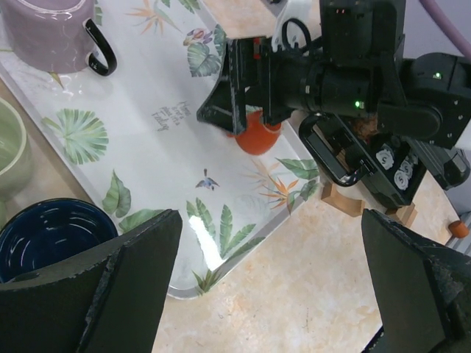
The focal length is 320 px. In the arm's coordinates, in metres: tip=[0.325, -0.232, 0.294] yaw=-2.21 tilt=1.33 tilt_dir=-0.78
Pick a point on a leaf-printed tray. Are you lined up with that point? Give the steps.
Leaf-printed tray: at (153, 162)
Where the gripper would land if lowered vertically: (156, 278)
Error right in the image: about -0.026 m
Error up in the image: about 0.139 m
Image right, in the arm's axes = (cos(yaw), sin(yaw)) = (cos(-2.21), sin(-2.21)) = (-0.597, -0.803)
Image up, in the arm's axes = (-sin(yaw), cos(yaw)) = (0.803, -0.597)
Move = error right * image right + error up * image up = -0.026 * (-0.597, -0.803) + 0.139 * (0.803, -0.597) = (0.127, -0.062) m
New position = tip + move = (0.325, -0.232) + (0.127, -0.062) = (0.452, -0.294) m
Length of the move = sqrt(0.127^2 + (-0.062)^2) = 0.141 m
Lined up (within 0.02 m)? 0.141 >= 0.02, so no
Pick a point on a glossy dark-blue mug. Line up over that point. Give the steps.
Glossy dark-blue mug: at (62, 226)
Where the gripper would land if lowered vertically: (156, 278)
Error right in the image: about -0.104 m
Error up in the image: about 0.042 m
Image right, in the arm's axes = (cos(yaw), sin(yaw)) = (cos(-2.21), sin(-2.21)) = (-0.597, -0.803)
Image up, in the arm's axes = (-sin(yaw), cos(yaw)) = (0.803, -0.597)
Move = error right * image right + error up * image up = -0.104 * (-0.597, -0.803) + 0.042 * (0.803, -0.597) = (0.096, 0.058) m
New position = tip + move = (0.325, -0.232) + (0.096, 0.058) = (0.421, -0.174) m
Length of the move = sqrt(0.096^2 + 0.058^2) = 0.112 m
Lined up already (within 0.02 m)? 0.112 >= 0.02, so no
